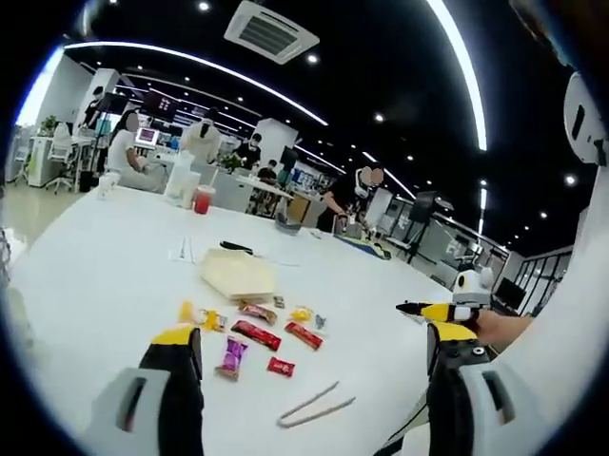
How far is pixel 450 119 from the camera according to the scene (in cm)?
216.3

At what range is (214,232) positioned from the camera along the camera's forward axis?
0.717 meters

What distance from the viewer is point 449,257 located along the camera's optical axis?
15.901 feet

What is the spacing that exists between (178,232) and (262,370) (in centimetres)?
53.4

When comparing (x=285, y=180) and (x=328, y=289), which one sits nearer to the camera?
(x=328, y=289)

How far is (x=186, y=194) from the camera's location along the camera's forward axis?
0.780 m

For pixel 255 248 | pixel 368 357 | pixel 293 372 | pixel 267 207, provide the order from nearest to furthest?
1. pixel 293 372
2. pixel 368 357
3. pixel 255 248
4. pixel 267 207

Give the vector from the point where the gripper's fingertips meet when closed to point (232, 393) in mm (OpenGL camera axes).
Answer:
(-111, -179, -80)

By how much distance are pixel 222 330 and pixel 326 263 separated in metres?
0.641

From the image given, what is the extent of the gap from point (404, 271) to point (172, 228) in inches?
60.22

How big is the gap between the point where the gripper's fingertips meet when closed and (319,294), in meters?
0.505

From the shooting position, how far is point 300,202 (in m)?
4.966

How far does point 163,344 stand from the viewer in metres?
0.064

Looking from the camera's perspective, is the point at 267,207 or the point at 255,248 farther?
the point at 267,207

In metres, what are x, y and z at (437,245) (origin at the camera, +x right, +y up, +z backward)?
(3.758, -0.326, -5.142)

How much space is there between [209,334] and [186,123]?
710.6 centimetres

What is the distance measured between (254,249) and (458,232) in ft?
20.439

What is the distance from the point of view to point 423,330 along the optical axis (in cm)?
60.8

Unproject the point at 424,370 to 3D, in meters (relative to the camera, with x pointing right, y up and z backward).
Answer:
(0.305, -0.366, -0.381)

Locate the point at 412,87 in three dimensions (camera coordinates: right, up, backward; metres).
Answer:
(1.435, 2.083, -2.002)

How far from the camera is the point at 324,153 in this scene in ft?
19.181

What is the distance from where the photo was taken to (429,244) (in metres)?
5.267

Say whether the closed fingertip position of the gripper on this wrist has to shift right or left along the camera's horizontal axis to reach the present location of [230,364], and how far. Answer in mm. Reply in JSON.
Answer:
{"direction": "left", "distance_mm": 120}

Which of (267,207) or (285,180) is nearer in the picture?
(285,180)

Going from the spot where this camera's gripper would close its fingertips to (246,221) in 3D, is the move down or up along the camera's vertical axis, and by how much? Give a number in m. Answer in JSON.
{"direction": "up", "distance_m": 0.117}

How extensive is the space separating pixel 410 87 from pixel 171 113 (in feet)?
11.092

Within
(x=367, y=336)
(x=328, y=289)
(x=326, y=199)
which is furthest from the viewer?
(x=326, y=199)
